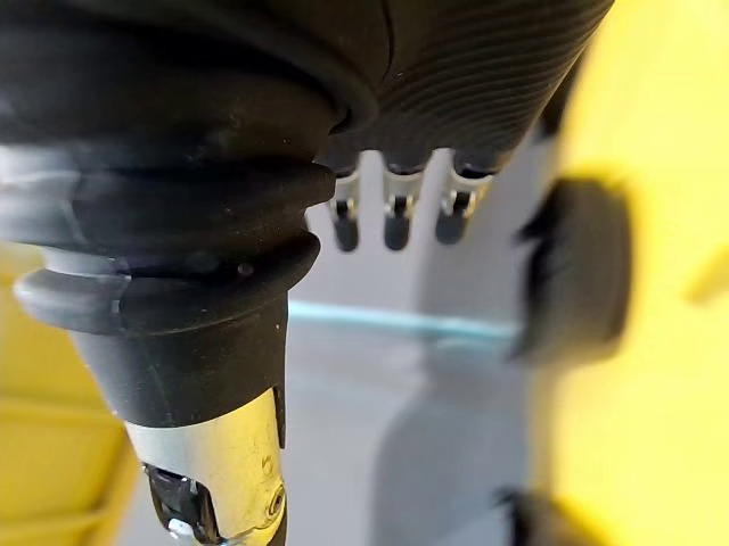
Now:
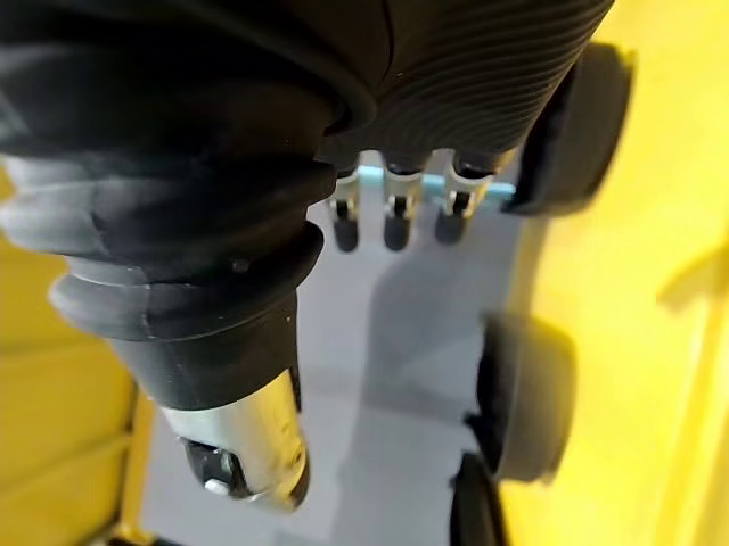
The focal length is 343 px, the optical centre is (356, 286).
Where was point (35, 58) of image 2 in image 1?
on the gripper
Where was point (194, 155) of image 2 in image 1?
on the gripper
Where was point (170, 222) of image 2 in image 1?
on the gripper
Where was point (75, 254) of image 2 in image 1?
on the gripper
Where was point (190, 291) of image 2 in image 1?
on the gripper
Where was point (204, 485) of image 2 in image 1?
on the gripper
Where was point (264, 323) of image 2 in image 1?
on the gripper
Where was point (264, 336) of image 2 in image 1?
on the gripper
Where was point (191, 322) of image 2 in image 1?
on the gripper
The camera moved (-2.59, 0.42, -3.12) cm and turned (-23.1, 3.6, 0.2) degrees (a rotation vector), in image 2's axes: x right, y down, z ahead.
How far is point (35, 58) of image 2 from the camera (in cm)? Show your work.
Same point in image 1: it moves with the camera, so can't triangulate
Depth: about 3.6 cm
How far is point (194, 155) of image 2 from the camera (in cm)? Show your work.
Same point in image 1: it moves with the camera, so can't triangulate
Depth: about 4.7 cm
